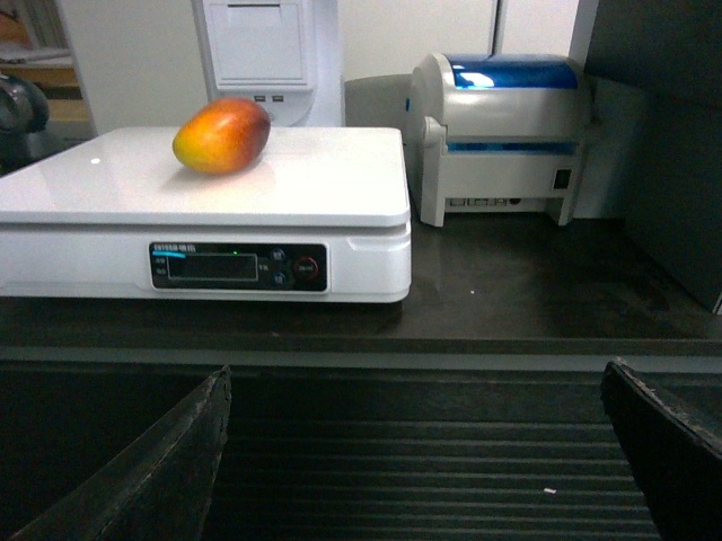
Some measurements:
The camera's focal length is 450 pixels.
* **direct distance the white kiosk at pixel [265, 58]–the dark red mango at pixel [222, 135] (inches):** 9.7
* **farther one between the dark red mango at pixel [222, 135] and the white kiosk at pixel [265, 58]:** white kiosk
* **pixel [618, 139] minus pixel [104, 289] depth (inches):** 4.9
* **estimated depth of pixel [42, 468] (inches):** 15.9
* **pixel [609, 345] distance from pixel [104, 289] (inches):** 15.4
* **estimated 3D distance, pixel [618, 139] to pixel [87, 343] (inches):** 20.9
